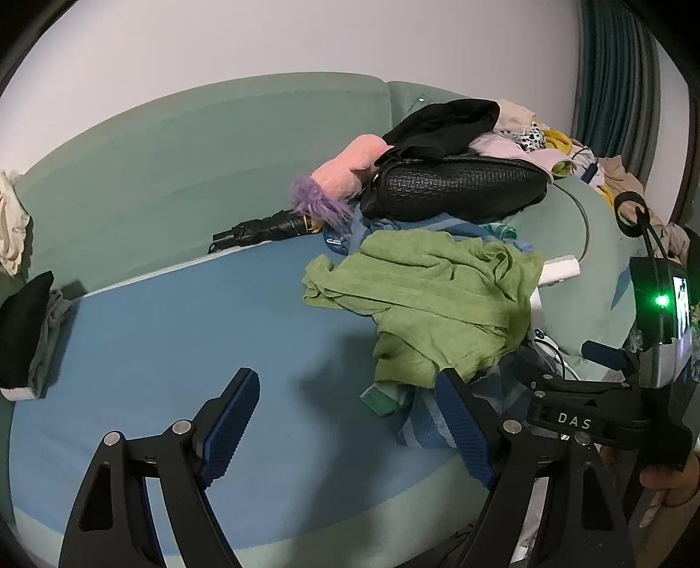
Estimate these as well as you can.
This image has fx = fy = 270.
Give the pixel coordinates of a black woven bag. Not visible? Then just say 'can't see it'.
(455, 188)

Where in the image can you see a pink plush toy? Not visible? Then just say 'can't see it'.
(346, 170)

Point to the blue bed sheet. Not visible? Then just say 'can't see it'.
(175, 341)

